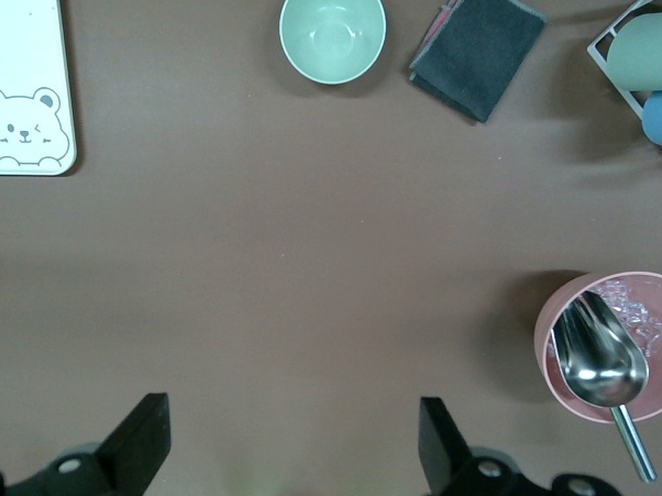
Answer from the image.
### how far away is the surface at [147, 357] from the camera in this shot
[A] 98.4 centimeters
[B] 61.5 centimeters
[B] 61.5 centimeters

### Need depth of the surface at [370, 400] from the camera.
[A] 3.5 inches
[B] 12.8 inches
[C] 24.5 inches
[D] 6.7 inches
[C] 24.5 inches

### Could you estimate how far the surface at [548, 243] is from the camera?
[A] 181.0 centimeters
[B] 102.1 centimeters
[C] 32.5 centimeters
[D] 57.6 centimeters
[D] 57.6 centimeters

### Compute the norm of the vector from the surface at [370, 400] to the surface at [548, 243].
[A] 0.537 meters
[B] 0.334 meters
[B] 0.334 meters

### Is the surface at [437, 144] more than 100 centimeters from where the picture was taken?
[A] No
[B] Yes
[A] No

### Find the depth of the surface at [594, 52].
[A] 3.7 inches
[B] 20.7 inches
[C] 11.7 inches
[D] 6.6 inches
[B] 20.7 inches

